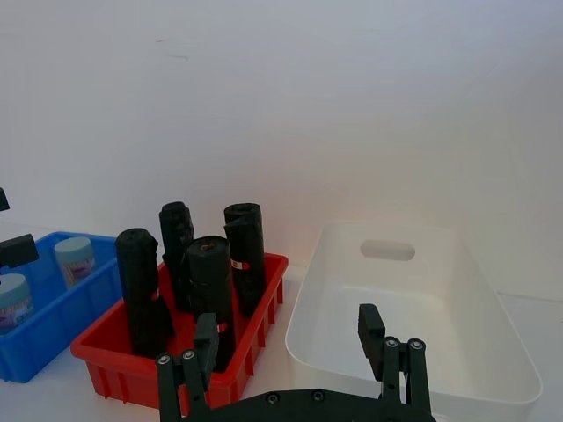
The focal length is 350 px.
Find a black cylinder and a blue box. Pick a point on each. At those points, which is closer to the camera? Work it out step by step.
Black cylinder: pixel (208, 252), depth ≈ 33.9 cm
Blue box: pixel (65, 311), depth ≈ 43.0 cm
Comparison: 33.9 < 43.0
Answer: black cylinder
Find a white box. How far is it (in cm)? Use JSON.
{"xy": [425, 283], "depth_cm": 51.7}
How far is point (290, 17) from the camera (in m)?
0.481
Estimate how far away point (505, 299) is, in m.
0.530
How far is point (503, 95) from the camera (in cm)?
44.3
